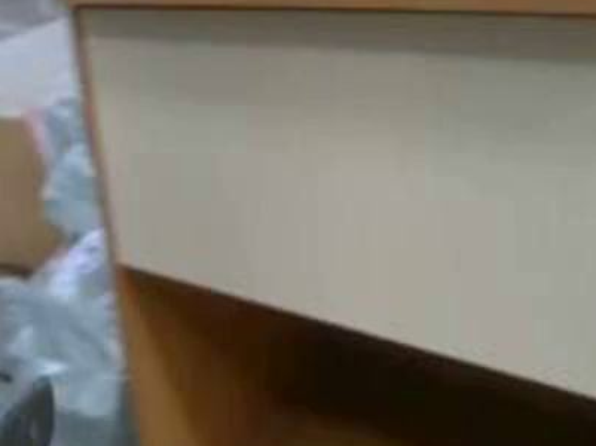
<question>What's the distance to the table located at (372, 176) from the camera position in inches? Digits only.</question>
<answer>16.6</answer>
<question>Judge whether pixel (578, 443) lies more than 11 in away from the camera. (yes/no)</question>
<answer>Yes.</answer>
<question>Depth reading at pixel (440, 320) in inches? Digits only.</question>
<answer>16.7</answer>
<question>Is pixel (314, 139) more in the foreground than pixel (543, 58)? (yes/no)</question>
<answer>No.</answer>
